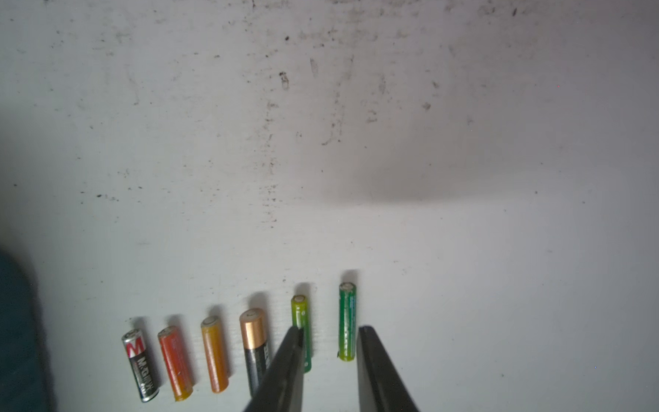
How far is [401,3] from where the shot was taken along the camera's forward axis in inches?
5.16

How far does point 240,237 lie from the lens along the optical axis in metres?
0.150

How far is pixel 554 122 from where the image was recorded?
5.52 inches

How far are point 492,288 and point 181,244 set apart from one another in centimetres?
19.1

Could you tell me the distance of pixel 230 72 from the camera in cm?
13.6

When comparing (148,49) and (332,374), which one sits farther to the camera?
(332,374)

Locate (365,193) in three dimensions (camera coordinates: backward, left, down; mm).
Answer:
(-146, -21, -7)

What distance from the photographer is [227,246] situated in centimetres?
15.1

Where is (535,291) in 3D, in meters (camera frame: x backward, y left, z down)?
(-0.155, -0.124, 0.048)

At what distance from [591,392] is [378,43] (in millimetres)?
241

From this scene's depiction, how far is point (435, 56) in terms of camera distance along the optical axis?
0.443 feet

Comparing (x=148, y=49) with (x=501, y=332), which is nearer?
(x=148, y=49)

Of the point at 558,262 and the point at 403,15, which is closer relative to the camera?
the point at 403,15

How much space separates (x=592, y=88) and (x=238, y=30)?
195 millimetres

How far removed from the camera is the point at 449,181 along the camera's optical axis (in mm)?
145

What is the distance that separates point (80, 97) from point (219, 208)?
98mm

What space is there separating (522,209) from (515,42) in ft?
0.281

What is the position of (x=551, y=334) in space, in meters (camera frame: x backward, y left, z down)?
(-0.160, -0.137, 0.074)

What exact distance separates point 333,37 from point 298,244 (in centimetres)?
11.0

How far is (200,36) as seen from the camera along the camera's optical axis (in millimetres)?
133

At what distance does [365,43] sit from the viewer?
0.134m
